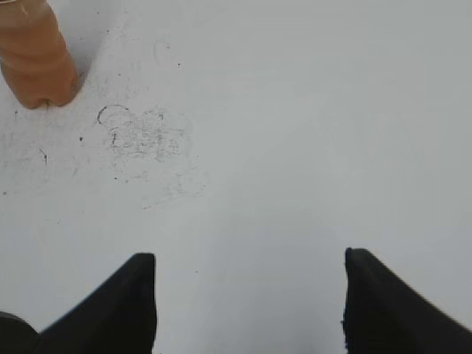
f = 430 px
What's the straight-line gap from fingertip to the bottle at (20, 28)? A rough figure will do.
The bottle at (20, 28) lies roughly 0.32 m from the fingertips.
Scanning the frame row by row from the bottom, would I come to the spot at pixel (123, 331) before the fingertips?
Yes.
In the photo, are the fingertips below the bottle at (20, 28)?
Yes.
